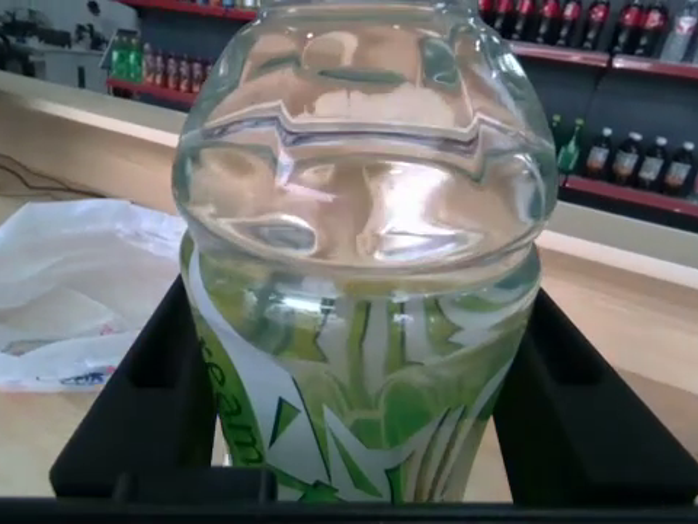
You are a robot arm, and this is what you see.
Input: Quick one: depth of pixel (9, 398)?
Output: The z-distance from the camera to pixel (9, 398) is 36.2 cm.
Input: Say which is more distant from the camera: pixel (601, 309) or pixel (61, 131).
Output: Comparing pixel (601, 309) with pixel (61, 131), the object at greater depth is pixel (61, 131).
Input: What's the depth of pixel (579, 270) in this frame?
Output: The image puts pixel (579, 270) at a depth of 53.2 cm.
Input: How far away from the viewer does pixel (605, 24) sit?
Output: Pixel (605, 24) appears at a camera distance of 168.8 cm.
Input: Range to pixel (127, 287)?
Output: The camera sees pixel (127, 287) at a depth of 51.5 cm.
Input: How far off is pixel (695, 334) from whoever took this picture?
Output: Pixel (695, 334) is at a depth of 50.9 cm.
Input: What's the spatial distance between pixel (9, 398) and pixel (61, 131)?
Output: As the crow flies, pixel (9, 398) to pixel (61, 131) is 62.2 cm.
